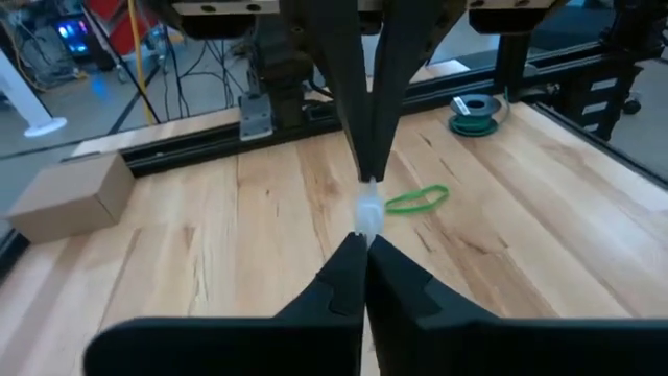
the point at (110, 304) observed depth	33.4 centimeters.
the point at (293, 247) observed depth	36.0 centimeters.
the point at (21, 313) observed depth	34.2 centimeters.
the point at (517, 61) observed depth	51.8 centimeters.
the point at (533, 182) observed depth	38.4 centimeters.
